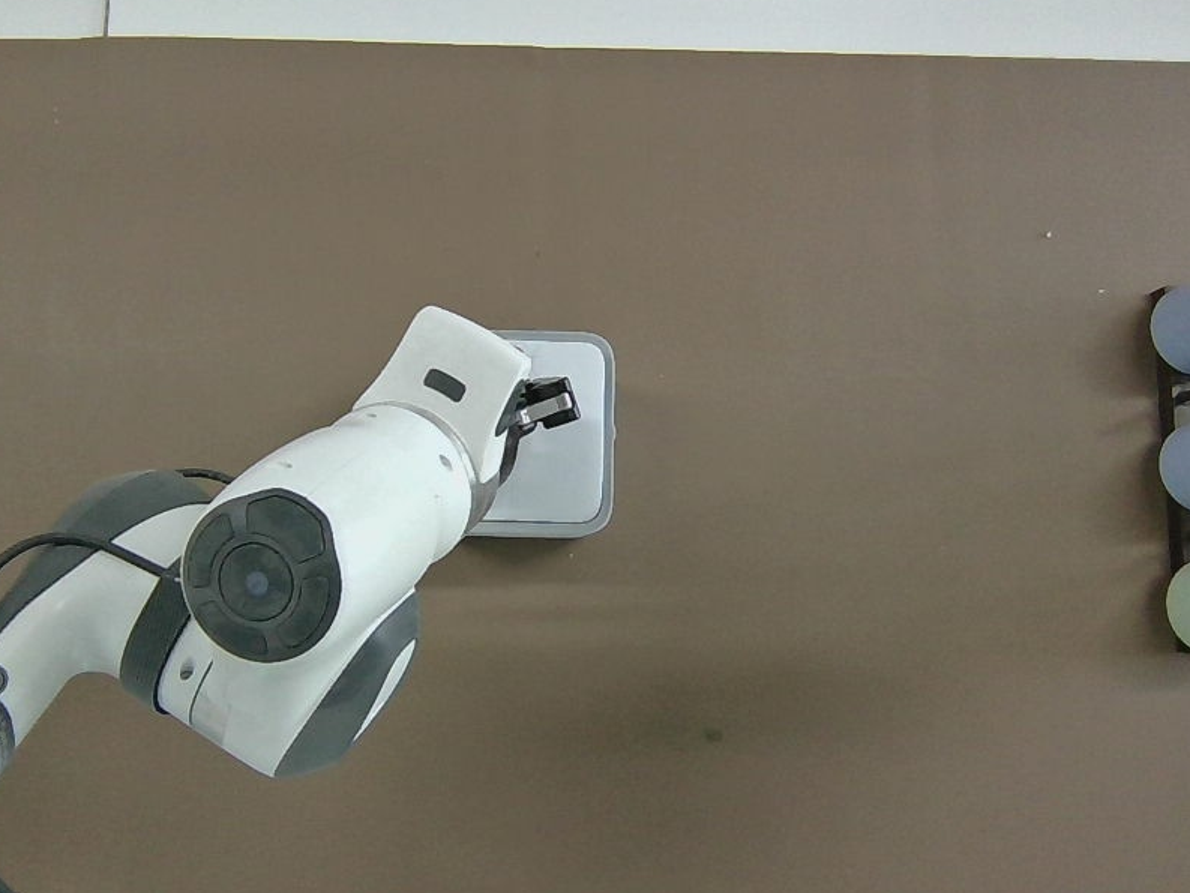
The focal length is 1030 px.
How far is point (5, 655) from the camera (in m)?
0.451
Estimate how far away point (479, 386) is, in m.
0.528
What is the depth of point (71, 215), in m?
0.898
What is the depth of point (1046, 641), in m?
0.857
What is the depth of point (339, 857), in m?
0.829
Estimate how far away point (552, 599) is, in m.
0.860
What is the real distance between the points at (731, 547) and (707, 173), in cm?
33.4
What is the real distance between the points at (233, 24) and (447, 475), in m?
0.622
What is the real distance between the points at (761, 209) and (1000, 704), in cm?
46.8
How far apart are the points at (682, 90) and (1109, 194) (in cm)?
39.3
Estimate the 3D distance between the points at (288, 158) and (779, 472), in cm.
51.5
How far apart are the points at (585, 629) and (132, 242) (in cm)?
51.6
